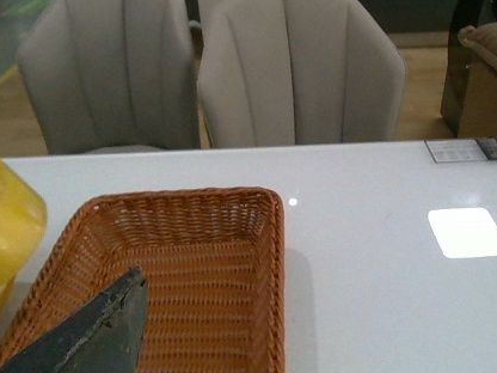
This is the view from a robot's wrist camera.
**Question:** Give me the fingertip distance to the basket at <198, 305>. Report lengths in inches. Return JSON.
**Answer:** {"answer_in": 17.4}

